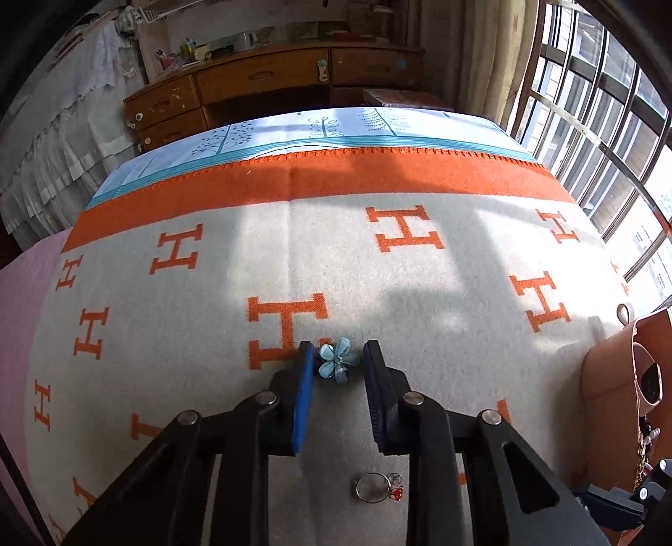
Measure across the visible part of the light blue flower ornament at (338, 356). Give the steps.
Actual size ≈ 2.0 cm
Endpoints: (330, 377), (345, 338)
Apparent size = sqrt((345 - 330)^2 + (377 - 338)^2) = 42 px
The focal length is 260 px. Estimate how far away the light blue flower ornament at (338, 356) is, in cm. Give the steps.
Depth = focal length * actual size / apparent size = 260 * 2.0 / 42 = 12.4 cm
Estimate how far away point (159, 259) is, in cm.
16.9
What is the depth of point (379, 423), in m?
0.073
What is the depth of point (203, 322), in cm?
14.0
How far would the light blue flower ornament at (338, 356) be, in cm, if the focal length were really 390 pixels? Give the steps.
Depth = focal length * actual size / apparent size = 390 * 2.0 / 42 = 18.6 cm
